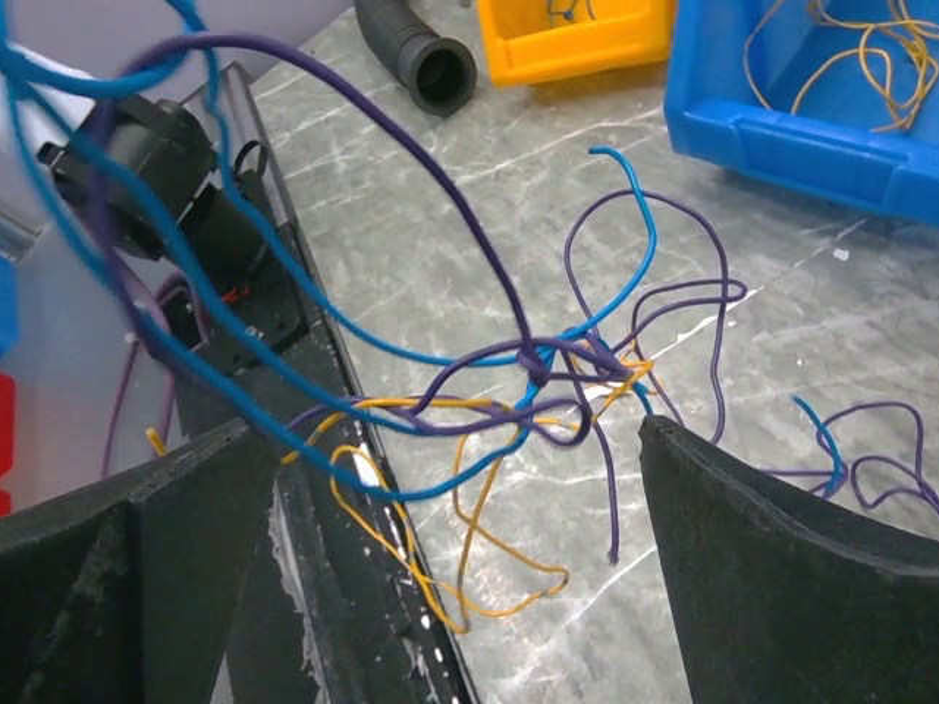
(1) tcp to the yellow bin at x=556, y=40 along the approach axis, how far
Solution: 12.9 inches or so.
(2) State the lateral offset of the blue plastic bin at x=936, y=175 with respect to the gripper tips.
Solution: About 7.3 inches right.
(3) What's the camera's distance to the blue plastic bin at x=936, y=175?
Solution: That's 9.8 inches.
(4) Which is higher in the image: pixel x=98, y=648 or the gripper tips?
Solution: In the image, the gripper tips appear higher than pixel x=98, y=648.
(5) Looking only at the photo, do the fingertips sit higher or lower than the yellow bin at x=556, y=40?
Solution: The fingertips are lower in the photo.
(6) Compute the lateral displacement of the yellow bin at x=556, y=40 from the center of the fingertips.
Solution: 2.1 inches right to line up with the yellow bin at x=556, y=40.
